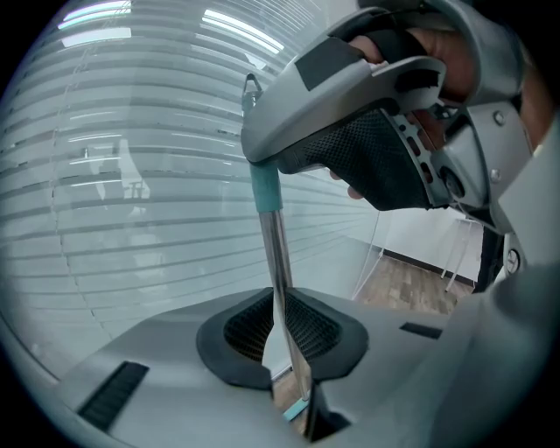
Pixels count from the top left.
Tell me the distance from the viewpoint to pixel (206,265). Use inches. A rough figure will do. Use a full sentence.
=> Along the camera's viewing axis, pixel (206,265) is 5 inches out.
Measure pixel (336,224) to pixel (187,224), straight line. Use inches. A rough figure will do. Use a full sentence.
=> The 3D distance between pixel (336,224) and pixel (187,224) comes to 12 inches.
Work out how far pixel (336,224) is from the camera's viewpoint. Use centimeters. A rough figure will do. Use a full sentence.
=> Pixel (336,224) appears at a camera distance of 32 centimeters.
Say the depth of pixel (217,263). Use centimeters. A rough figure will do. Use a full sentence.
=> The camera is separated from pixel (217,263) by 15 centimeters.
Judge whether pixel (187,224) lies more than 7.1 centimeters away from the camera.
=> Yes.
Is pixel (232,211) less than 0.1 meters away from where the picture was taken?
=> No.
